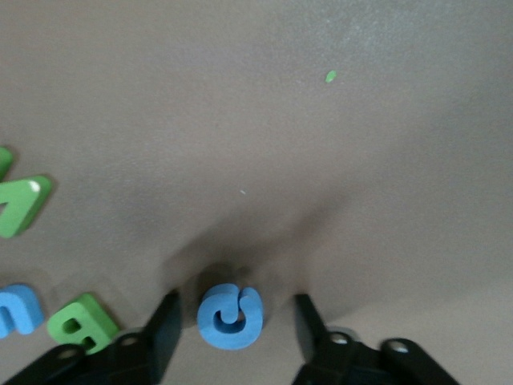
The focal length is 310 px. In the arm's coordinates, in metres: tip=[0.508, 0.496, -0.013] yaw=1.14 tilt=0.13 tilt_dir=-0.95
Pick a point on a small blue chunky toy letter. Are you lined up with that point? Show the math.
Small blue chunky toy letter: pixel (229, 317)
Going straight down, the gripper lands at: (238, 306)
Gap right in the picture ≈ -0.002 m
Gap up in the picture ≈ 0.008 m (measured in the arm's xy plane; from this camera angle, the point appears below the landing spot)
Picture right, in the arm's axes = (cos(yaw), sin(yaw)) = (cos(1.14), sin(1.14)) = (0.418, 0.909)
Picture up, in the arm's axes = (-sin(yaw), cos(yaw)) = (-0.909, 0.418)
Move = gap right · picture right + gap up · picture up = -0.002 · (0.418, 0.909) + 0.008 · (-0.909, 0.418) = (-0.008, 0.002) m
Goal = tip + move = (0.508, 0.496) + (-0.008, 0.002) = (0.500, 0.498) m
Length of the move = √((-0.008)² + 0.002²) = 0.008 m
Lined up (within 0.02 m)? 0.008 < 0.02, so yes
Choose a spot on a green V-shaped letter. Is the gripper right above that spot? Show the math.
Green V-shaped letter: pixel (20, 204)
Going straight down, the gripper lands at: (238, 306)
Gap right in the picture ≈ -0.092 m
Gap up in the picture ≈ 0.061 m
Picture right, in the arm's axes = (cos(yaw), sin(yaw)) = (cos(1.14), sin(1.14)) = (0.418, 0.909)
Picture up, in the arm's axes = (-sin(yaw), cos(yaw)) = (-0.909, 0.418)
Move = gap right · picture right + gap up · picture up = -0.092 · (0.418, 0.909) + 0.061 · (-0.909, 0.418) = (-0.094, -0.058) m
Goal = tip + move = (0.508, 0.496) + (-0.094, -0.058) = (0.414, 0.438) m
Length of the move = √((-0.094)² + (-0.058)²) = 0.110 m
Lined up (within 0.02 m)? 0.110 ≥ 0.02, so no
